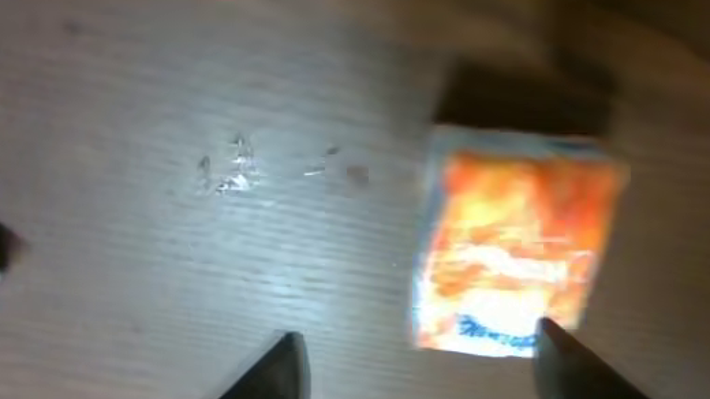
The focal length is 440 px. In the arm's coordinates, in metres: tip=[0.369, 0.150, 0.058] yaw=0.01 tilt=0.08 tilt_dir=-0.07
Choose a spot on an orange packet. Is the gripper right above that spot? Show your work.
Orange packet: pixel (522, 252)
Going straight down, the gripper lands at: (394, 219)
Error right in the image ≈ 0.035 m
Error up in the image ≈ 0.006 m (measured in the arm's xy plane; from this camera angle, the point appears below the landing spot)
Image right, in the arm's axes = (cos(yaw), sin(yaw)) = (cos(0.01), sin(0.01)) = (1.000, 0.010)
Image up, in the arm's axes = (-sin(yaw), cos(yaw)) = (-0.010, 1.000)
Move = error right × image right + error up × image up = 0.035 × (1.000, 0.010) + 0.006 × (-0.010, 1.000) = (0.035, 0.006) m
New position = tip + move = (0.369, 0.150) + (0.035, 0.006) = (0.404, 0.156) m
Length of the move = √(0.035² + 0.006²) = 0.036 m
Lined up (within 0.02 m)? 0.036 ≥ 0.02, so no
